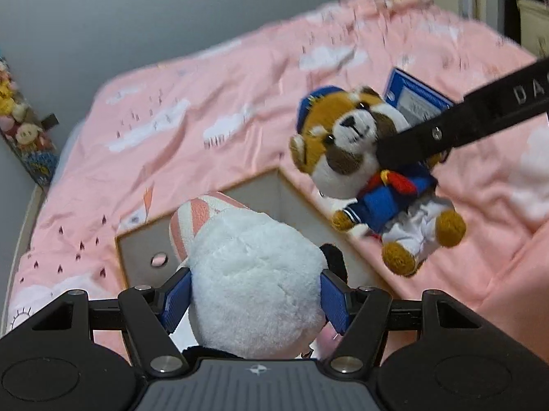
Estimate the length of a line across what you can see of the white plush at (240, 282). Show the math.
Real size ~ 5.5 cm
Endpoints: (192, 281), (319, 285)
Size in pixels = sqrt((319 - 192)**2 + (285 - 281)**2) = 127 px
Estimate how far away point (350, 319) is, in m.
0.095
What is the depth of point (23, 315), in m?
0.328
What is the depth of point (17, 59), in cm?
131.5
